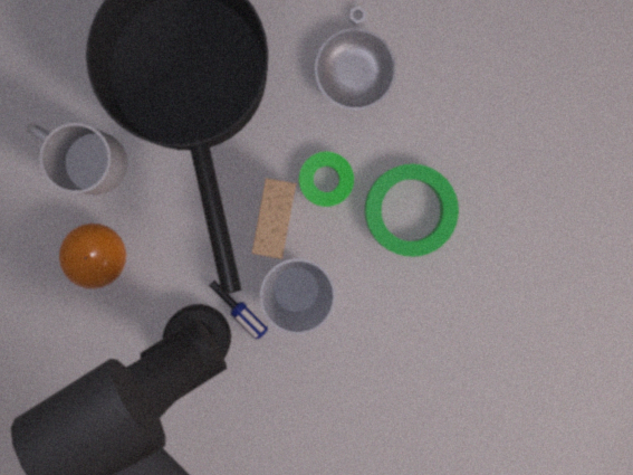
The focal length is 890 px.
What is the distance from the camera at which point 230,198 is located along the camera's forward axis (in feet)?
3.597

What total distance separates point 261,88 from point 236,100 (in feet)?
0.380

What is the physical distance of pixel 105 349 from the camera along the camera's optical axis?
3.595ft

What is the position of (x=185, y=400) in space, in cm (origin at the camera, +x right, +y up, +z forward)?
(-16.1, -20.1, 110.2)

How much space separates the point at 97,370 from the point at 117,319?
58.1 centimetres

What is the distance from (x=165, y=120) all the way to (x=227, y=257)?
22.5 cm

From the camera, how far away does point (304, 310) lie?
110.1 centimetres

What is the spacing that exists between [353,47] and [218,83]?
0.172 meters

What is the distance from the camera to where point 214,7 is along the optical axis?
1.084 metres

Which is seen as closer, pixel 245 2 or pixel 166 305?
pixel 245 2

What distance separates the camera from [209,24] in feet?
3.556

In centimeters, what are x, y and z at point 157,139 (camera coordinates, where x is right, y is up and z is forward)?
(-19.4, 12.0, 108.6)

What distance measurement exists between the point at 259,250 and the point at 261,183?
0.382 ft

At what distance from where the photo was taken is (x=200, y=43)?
108.4cm

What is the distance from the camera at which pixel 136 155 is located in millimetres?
1090

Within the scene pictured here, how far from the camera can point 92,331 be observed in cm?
109.4

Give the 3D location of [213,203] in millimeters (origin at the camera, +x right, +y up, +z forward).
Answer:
(-112, 36, 969)

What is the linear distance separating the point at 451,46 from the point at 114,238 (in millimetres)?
473

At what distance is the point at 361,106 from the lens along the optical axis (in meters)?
1.077
